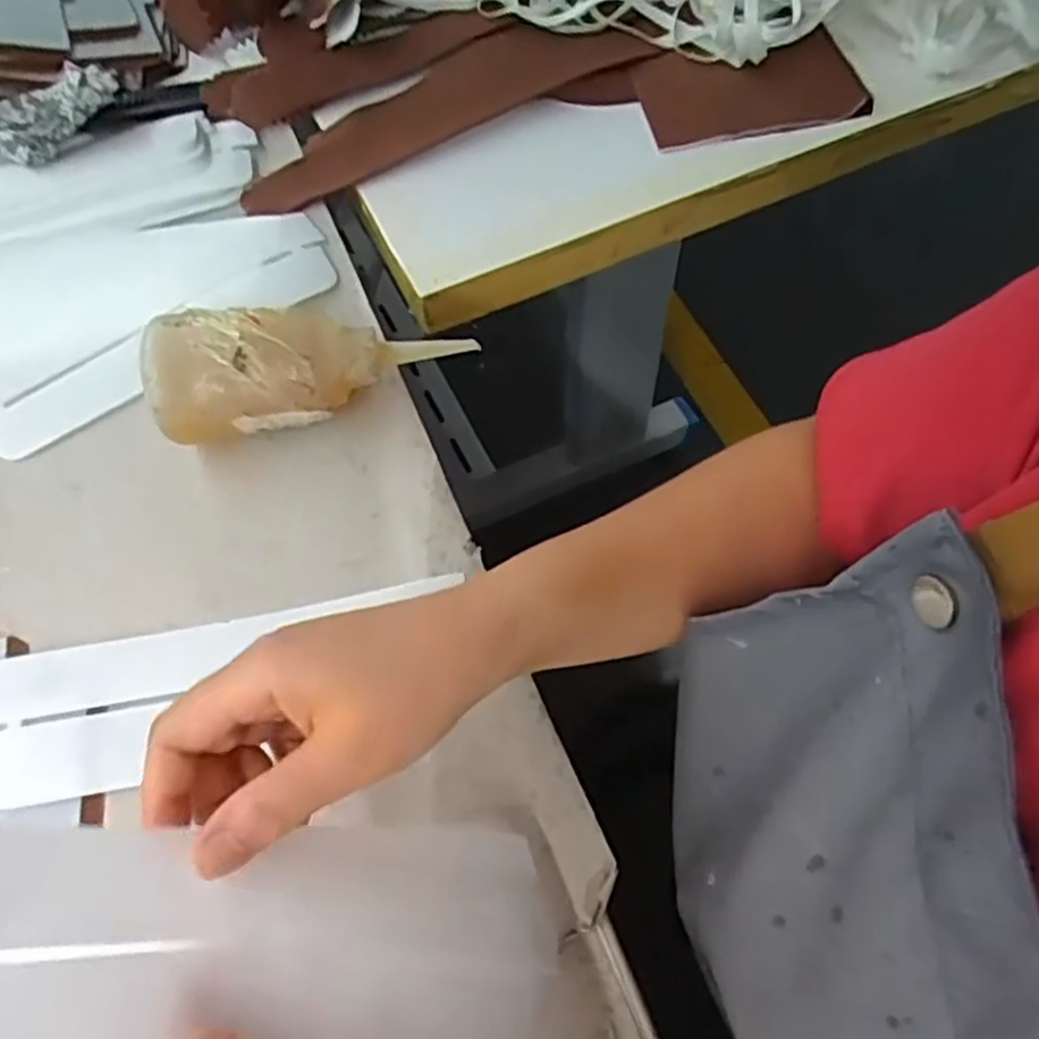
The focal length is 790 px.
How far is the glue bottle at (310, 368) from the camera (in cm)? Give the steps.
Endpoints: (140, 349), (480, 349)
Real size: about 17.4 cm
Size in pixels = 480 - 140 = 340 px
Depth = focal length * real size / size in pixels = 790 * 17.4 / 340 = 40.4 cm
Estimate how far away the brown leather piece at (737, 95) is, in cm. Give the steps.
Endpoints: (641, 107), (855, 72)
Real size: about 14.4 cm
Size in pixels = sqrt((855 - 641)^2 + (107 - 72)^2) = 217 px
Depth = focal length * real size / size in pixels = 790 * 14.4 / 217 = 52.4 cm
